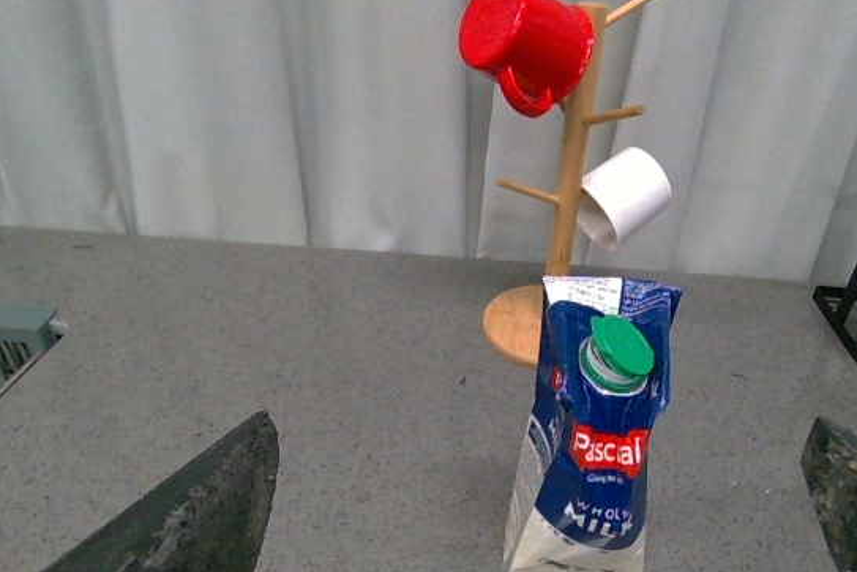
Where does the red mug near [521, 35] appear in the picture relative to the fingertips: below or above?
above

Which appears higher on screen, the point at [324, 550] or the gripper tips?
the gripper tips

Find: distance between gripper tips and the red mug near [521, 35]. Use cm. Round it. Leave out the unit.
37

